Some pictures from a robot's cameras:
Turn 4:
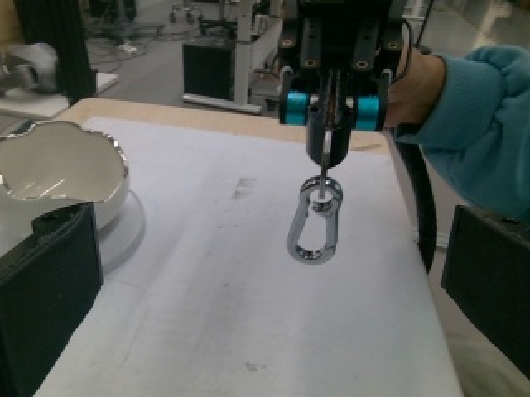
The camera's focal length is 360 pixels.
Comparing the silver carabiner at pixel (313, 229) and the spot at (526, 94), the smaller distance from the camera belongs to the spot at (526, 94).
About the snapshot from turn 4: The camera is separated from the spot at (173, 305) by 31.9 cm.
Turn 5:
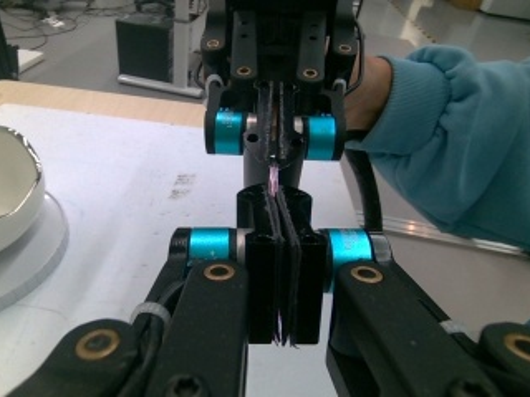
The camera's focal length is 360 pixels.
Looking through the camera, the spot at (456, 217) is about 32.5 cm away.
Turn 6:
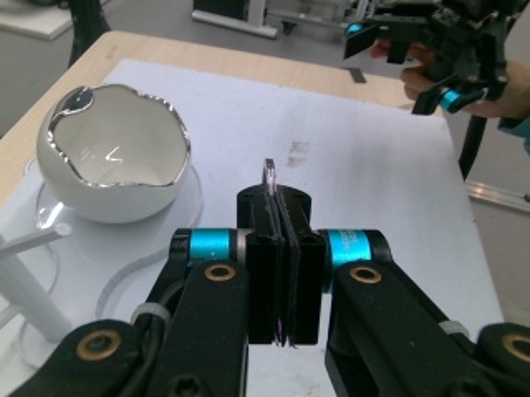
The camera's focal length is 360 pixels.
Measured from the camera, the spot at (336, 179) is 44.0 cm away.
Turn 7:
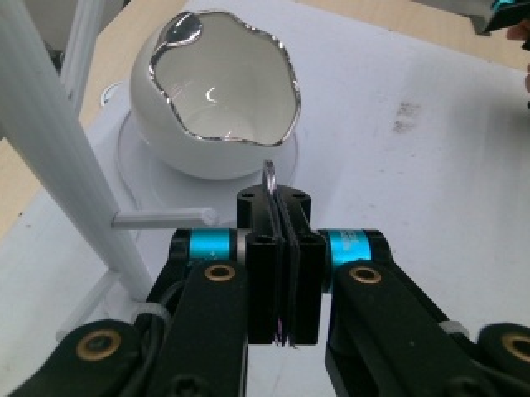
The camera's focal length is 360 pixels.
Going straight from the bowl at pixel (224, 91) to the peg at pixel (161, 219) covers 22.7 cm.
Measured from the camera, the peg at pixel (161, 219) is 12.3 cm away.
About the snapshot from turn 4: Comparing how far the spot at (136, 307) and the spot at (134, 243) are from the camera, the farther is the spot at (134, 243).
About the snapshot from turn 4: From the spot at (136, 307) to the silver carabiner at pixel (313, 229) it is 21.3 cm.
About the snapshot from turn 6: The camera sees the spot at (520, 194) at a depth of 138.5 cm.
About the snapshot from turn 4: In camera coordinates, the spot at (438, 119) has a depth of 29.6 cm.
